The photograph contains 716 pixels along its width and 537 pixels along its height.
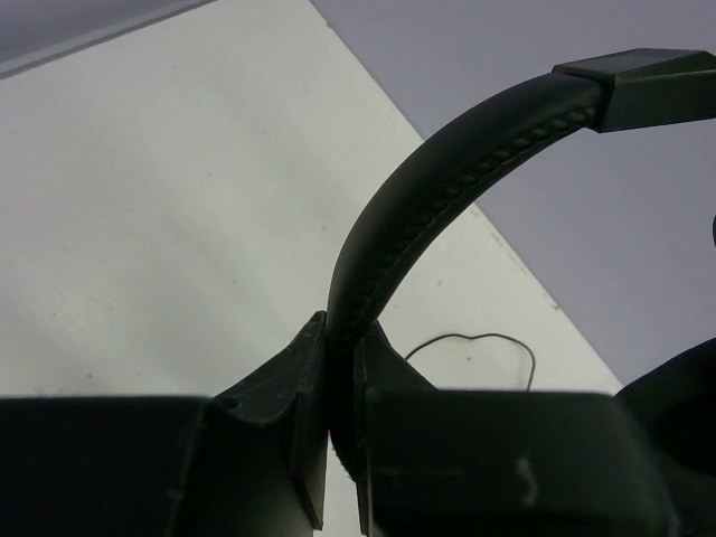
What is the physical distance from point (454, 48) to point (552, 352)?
0.462 meters

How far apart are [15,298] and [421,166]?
0.406 meters

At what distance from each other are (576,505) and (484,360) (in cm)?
60.1

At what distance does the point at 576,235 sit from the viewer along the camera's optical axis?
24.36 inches

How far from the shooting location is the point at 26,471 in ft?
0.103

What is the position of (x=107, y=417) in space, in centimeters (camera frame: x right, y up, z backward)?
(-2.0, -1.1, -3.4)

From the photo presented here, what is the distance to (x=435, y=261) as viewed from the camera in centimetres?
60.8

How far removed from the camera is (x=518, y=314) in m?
0.659

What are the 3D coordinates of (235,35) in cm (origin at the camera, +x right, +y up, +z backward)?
(-15.9, 30.3, -54.9)

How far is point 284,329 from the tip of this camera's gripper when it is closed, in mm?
335

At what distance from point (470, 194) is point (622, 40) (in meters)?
0.489

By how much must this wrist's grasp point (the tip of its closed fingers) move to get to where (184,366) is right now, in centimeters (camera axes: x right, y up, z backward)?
(-16.2, -7.1, -26.4)

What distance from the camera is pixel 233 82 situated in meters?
0.528

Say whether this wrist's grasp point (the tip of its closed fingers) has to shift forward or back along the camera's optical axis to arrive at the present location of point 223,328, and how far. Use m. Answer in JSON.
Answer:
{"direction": "forward", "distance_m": 0.292}

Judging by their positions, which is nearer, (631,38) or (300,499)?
(300,499)

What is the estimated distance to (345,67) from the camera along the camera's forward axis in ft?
2.056

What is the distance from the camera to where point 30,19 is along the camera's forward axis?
0.431 m

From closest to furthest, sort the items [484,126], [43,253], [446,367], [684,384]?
[484,126], [684,384], [43,253], [446,367]

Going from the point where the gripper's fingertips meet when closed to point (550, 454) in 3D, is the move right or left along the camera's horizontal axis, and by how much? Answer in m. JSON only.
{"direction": "right", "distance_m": 0.020}

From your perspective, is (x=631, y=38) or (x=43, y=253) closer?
(x=43, y=253)

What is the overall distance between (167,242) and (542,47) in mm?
468

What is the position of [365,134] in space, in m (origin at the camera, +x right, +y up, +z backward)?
(0.006, 0.195, -0.610)

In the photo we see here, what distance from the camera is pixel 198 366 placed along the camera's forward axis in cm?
42.0

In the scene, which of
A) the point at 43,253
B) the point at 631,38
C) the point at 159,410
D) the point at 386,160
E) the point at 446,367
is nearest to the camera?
the point at 159,410

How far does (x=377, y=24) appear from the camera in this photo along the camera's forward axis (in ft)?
1.956

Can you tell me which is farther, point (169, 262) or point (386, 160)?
point (386, 160)
